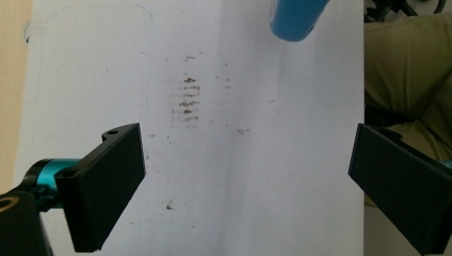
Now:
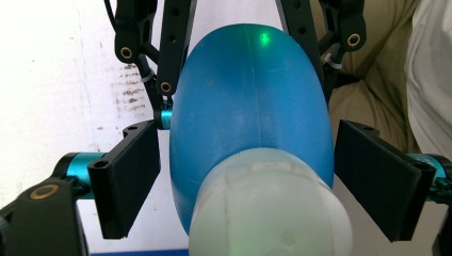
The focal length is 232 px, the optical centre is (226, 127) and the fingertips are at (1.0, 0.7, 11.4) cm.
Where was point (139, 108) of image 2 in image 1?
[192, 119]
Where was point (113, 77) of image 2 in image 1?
[172, 89]
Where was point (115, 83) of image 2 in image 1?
[173, 94]
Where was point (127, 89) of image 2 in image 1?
[183, 100]
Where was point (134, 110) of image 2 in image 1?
[187, 121]
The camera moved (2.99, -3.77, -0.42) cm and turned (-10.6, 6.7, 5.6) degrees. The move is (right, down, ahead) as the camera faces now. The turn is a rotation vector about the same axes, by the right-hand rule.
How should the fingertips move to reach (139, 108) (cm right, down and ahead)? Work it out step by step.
Same point in image 1: (192, 119)
Lens distortion: small
Without the rotation = (192, 119) rotated by (10.6, -6.7, -5.6) degrees = (160, 79)
Shift in y = 79 - 108 = -29 px
Pixels from centre = 79 - 127 = -48 px
Depth = (focal length · move down - pixels from centre · move ahead) / shift = (232 · (-3.77) - (-48) · (-0.42)) / (-29) = (-874.64 - 20.16) / (-29) = -894.8 / (-29) = 30.9 cm
Right of the camera = (x - centre x) · depth / focal length = (139 - 226) · 30.9 / 232 = -11.6 cm
Down from the camera = (y - centre y) · depth / focal length = (108 - 127) · 30.9 / 232 = -2.5 cm
From the fingertips = (right, down, depth) - fingertips = (-11.6, -2.5, 30.9) - (1.0, 0.7, 11.4) = (-12.6, -3.2, 19.5) cm
Between the fingers? no
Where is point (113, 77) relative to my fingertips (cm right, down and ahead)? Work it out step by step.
Same point in image 1: (172, 89)
Lens distortion: small
Without the rotation = (172, 89) rotated by (10.6, -6.7, -5.6) degrees = (133, 48)
Shift in y = 48 - 77 = -29 px
Pixels from centre = 48 - 127 = -79 px
Depth = (focal length · move down - pixels from centre · move ahead) / shift = (232 · (-3.77) - (-79) · (-0.42)) / (-29) = (-874.64 - 33.18) / (-29) = -907.82 / (-29) = 31.3 cm
Right of the camera ≈ -15.3 cm
Down from the camera ≈ -6.9 cm
From the fingertips = (right, down, depth) - fingertips = (-15.3, -6.9, 31.3) - (1.0, 0.7, 11.4) = (-16.3, -7.6, 19.9) cm
Between the fingers? no
